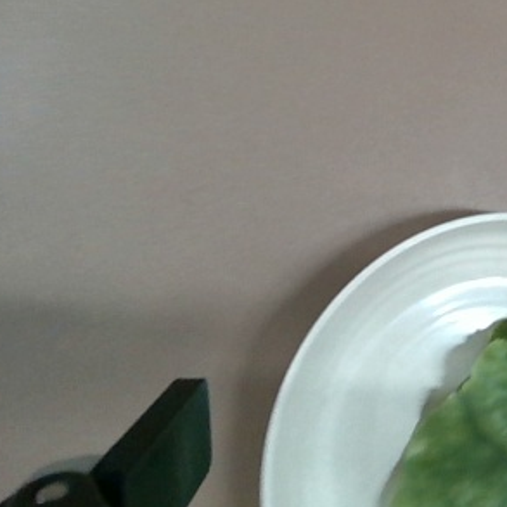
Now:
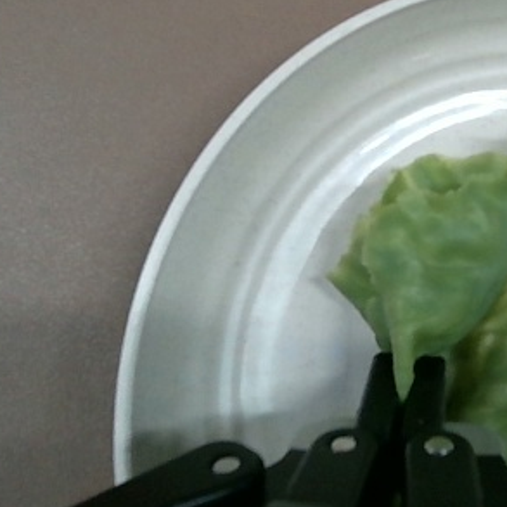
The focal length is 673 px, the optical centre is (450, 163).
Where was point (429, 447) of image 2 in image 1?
on the gripper
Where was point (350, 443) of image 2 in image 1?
on the gripper
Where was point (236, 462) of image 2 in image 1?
on the gripper
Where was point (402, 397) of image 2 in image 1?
on the gripper
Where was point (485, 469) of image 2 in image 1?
on the gripper
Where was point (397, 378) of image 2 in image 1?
on the gripper
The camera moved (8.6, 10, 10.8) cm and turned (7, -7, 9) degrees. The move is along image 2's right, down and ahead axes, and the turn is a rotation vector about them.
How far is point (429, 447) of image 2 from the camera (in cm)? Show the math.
Match in image 1: it moves with the camera, so can't triangulate
Depth ≈ 11.7 cm
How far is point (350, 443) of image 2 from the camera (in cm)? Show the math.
Match in image 1: it moves with the camera, so can't triangulate
Depth ≈ 11.8 cm
